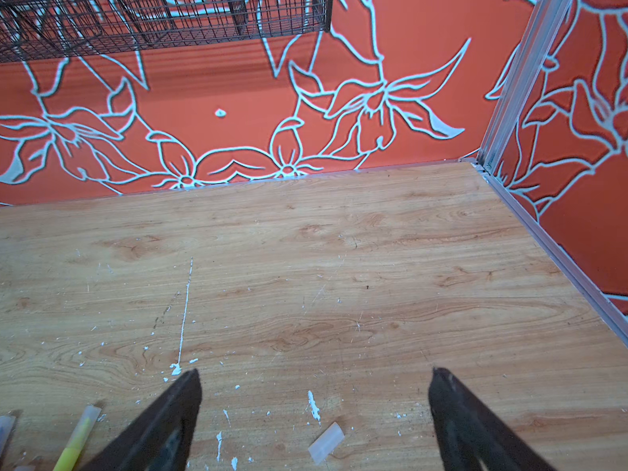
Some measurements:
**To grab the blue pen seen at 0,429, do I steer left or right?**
left

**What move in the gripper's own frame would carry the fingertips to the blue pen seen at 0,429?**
351 millimetres left, 226 millimetres down, 108 millimetres forward

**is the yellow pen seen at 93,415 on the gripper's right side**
no

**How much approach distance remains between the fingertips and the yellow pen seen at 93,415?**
approx. 117 millimetres

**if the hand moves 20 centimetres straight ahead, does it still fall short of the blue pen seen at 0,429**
no

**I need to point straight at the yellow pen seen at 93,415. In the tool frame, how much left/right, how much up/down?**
252 millimetres left, 217 millimetres down

